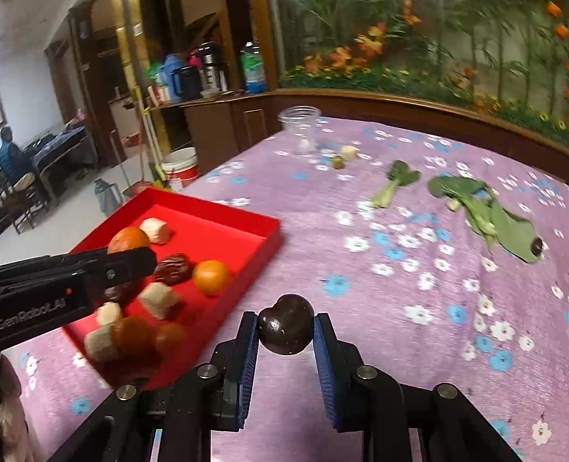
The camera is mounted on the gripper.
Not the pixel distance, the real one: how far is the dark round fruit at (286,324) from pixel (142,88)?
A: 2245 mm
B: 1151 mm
A
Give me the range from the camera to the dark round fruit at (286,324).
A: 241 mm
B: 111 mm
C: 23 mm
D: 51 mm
B
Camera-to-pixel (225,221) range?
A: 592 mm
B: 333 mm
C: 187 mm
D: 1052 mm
B
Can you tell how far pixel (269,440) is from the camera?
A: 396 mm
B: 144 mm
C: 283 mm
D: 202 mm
B
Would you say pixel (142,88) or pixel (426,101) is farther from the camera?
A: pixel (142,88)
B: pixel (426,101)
A
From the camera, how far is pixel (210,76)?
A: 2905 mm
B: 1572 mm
B
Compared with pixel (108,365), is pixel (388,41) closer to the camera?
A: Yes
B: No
B
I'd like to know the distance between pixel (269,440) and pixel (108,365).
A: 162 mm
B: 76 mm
A
